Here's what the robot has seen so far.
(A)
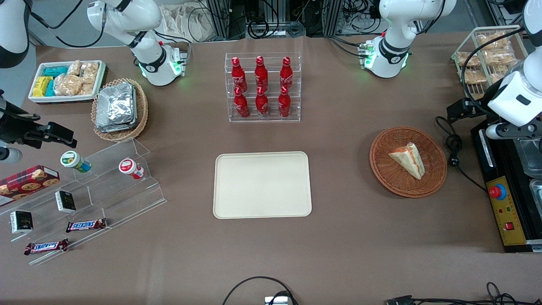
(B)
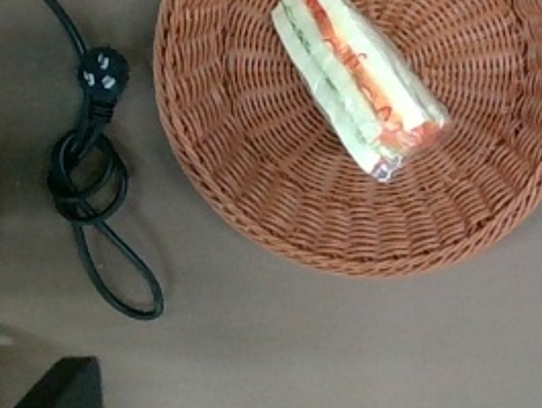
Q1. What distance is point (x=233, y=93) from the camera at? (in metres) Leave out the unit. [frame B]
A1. 0.597

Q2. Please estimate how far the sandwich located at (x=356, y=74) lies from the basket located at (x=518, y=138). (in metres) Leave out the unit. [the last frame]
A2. 0.144

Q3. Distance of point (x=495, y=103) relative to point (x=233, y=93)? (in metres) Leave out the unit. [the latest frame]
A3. 0.194

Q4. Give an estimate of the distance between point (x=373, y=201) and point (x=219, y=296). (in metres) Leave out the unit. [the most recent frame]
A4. 0.159

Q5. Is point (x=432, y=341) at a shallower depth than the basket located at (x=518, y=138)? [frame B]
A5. no

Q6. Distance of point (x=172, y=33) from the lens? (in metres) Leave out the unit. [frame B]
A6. 0.542

